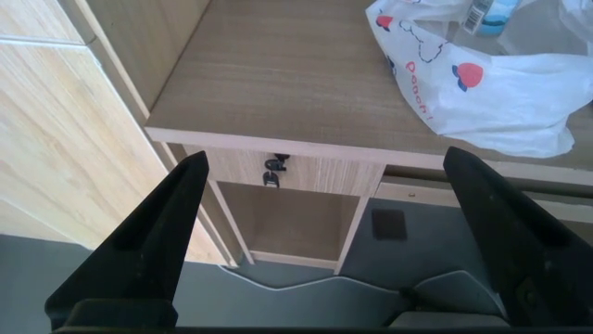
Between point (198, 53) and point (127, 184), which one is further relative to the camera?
point (127, 184)

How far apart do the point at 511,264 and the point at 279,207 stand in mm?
922

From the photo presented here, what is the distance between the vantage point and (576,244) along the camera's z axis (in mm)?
78

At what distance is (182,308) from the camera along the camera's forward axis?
94.4 centimetres

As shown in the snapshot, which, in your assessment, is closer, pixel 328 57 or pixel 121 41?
pixel 121 41

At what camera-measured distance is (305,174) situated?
47.1cm

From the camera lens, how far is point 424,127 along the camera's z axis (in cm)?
39.4

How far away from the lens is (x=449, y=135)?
365 mm

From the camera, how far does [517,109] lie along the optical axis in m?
0.321

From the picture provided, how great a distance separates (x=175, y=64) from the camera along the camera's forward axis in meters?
0.465

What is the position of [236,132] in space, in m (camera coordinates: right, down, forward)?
(-0.075, -0.053, 0.390)

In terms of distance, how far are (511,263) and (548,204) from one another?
1.560 feet

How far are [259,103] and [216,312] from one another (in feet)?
2.454

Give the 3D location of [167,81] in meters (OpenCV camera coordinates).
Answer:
(-0.188, -0.136, 0.447)

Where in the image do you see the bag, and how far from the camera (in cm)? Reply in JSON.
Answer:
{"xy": [500, 102], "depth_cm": 31.9}

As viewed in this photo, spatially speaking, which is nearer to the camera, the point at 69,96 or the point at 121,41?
the point at 121,41

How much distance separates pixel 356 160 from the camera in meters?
0.396

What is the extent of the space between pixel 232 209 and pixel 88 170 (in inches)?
11.13

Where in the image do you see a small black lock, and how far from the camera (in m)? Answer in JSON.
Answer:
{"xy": [275, 172], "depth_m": 0.463}
